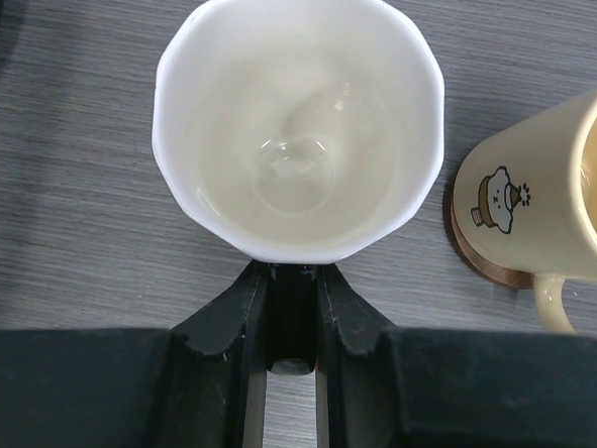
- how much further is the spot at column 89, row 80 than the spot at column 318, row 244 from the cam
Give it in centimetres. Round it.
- 11 cm
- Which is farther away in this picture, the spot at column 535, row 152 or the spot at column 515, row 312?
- The spot at column 515, row 312
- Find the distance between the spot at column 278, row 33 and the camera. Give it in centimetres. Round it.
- 12 cm
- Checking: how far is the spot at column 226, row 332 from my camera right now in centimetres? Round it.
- 8 cm
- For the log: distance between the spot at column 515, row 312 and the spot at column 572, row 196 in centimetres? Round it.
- 12 cm
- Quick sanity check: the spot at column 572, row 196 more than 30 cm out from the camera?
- No
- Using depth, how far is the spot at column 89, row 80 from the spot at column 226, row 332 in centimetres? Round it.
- 21 cm
